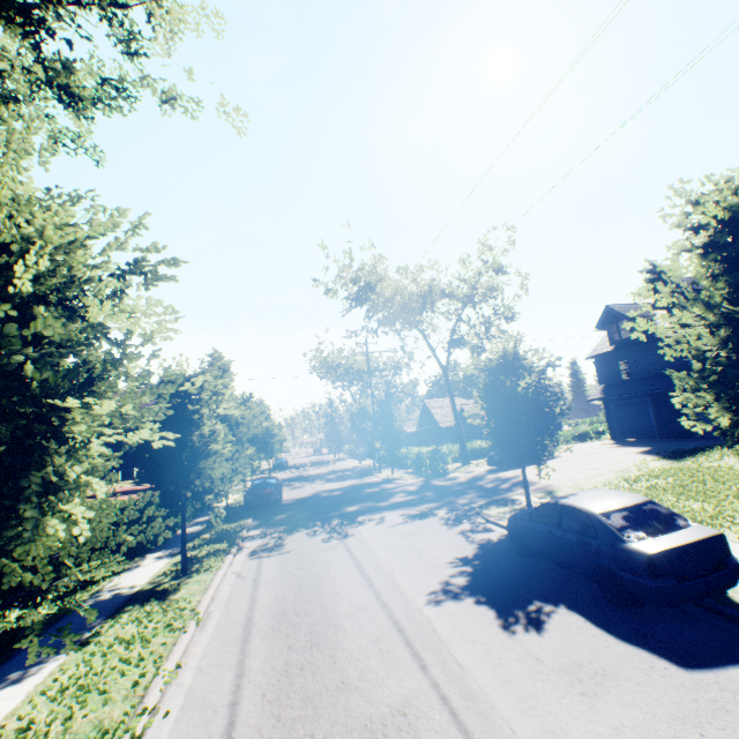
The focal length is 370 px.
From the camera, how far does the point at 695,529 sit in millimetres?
6477

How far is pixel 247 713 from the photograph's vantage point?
4.96 metres

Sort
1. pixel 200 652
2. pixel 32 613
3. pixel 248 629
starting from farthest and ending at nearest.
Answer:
pixel 248 629, pixel 200 652, pixel 32 613

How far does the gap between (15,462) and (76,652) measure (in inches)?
258

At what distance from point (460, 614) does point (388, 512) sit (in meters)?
9.74

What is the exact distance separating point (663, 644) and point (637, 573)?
0.98m

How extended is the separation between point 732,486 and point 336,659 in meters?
14.8

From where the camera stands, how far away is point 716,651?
5160mm

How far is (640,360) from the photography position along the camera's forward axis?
88.6 feet

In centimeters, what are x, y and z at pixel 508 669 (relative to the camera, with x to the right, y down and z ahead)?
(198, 426, 525)

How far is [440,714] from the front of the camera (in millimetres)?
4562

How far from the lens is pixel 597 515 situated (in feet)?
23.5

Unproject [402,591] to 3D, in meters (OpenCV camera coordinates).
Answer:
(0.73, 4.91, 8.16)

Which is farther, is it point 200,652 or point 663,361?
point 663,361

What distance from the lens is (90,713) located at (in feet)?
16.9

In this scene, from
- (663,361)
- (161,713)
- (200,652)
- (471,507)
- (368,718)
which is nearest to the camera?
(368,718)

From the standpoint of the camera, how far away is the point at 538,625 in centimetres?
627

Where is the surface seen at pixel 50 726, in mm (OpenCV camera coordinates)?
(-4179, 4677, 4836)

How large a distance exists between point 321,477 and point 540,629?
30.4 m

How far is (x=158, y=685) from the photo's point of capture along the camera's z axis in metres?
5.60

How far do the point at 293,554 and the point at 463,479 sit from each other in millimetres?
14531

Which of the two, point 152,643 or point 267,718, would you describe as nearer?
point 267,718

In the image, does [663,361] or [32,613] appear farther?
[663,361]
